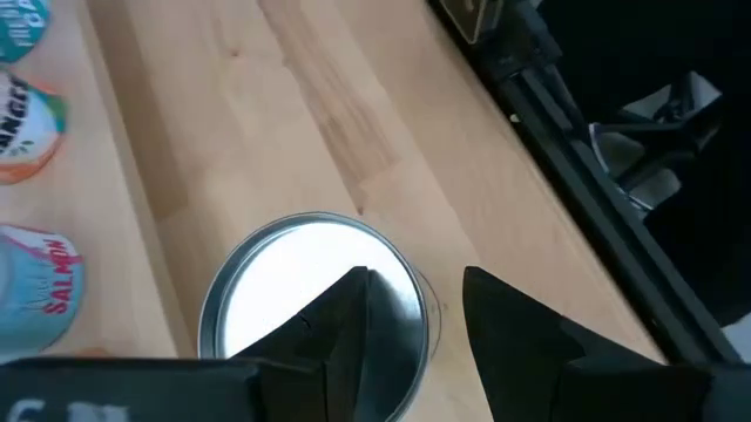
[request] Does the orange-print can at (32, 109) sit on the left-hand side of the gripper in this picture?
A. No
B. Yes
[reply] B.
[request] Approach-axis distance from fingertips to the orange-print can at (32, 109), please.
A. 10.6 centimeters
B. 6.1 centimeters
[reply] A.
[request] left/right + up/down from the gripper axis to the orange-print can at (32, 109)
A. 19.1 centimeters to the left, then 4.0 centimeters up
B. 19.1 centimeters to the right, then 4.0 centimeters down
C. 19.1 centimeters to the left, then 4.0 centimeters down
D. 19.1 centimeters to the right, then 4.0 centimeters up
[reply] A.
